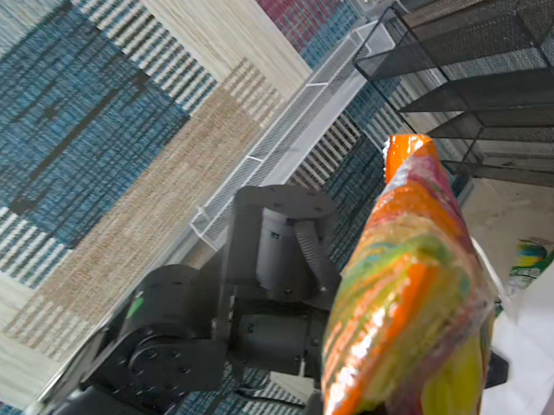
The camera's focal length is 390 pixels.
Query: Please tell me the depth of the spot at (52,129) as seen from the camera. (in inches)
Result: 24.2 inches
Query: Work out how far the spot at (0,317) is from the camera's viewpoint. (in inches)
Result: 24.8 inches
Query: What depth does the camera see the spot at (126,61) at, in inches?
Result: 24.8 inches
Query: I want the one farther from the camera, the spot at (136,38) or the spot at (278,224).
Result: the spot at (136,38)
